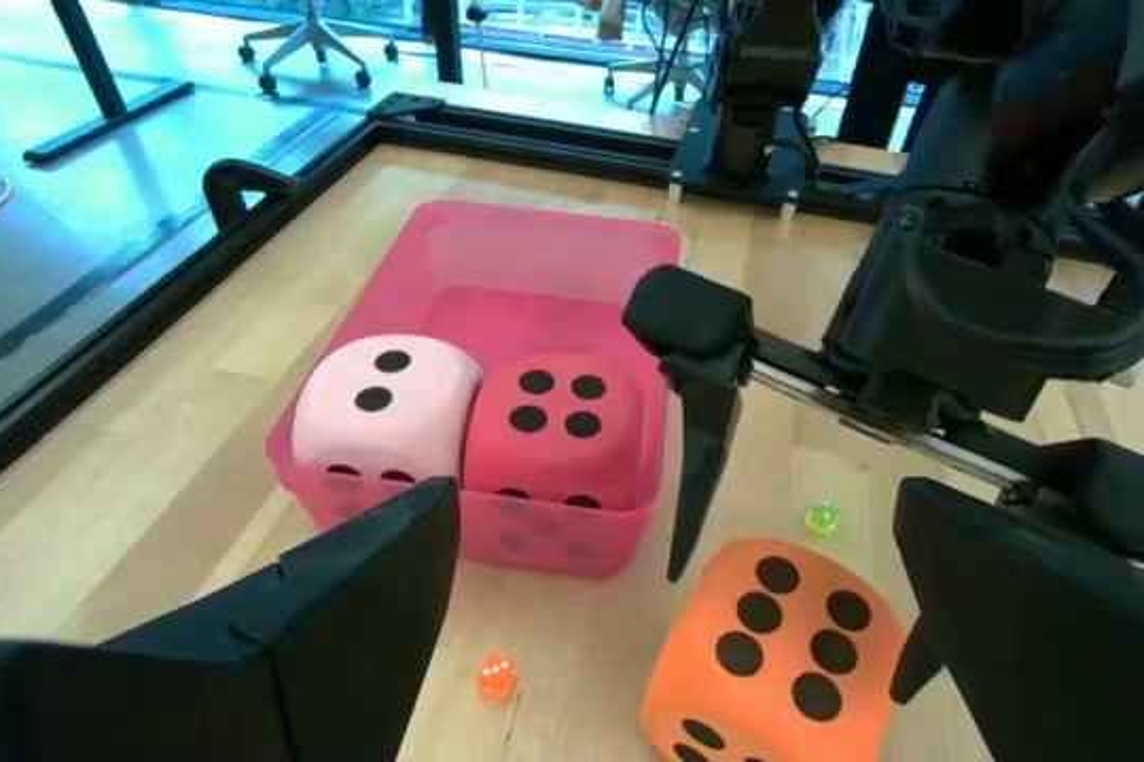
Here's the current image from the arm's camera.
Do you know how wide the pink die @ (556, 420) is, in inches? Round it. Answer: Something like 3 inches.
What's the distance to the pink die @ (556, 420) from the camera position, in inches? Round it. Answer: Its depth is about 12 inches.
i need the depth for the orange die @ (496, 678)
(Unit: inches) Round it. Answer: The orange die @ (496, 678) sits about 12 inches away.
The orange die @ (496, 678) to the pink die @ (556, 420), how far, in inches? Round it. Answer: Roughly 5 inches.
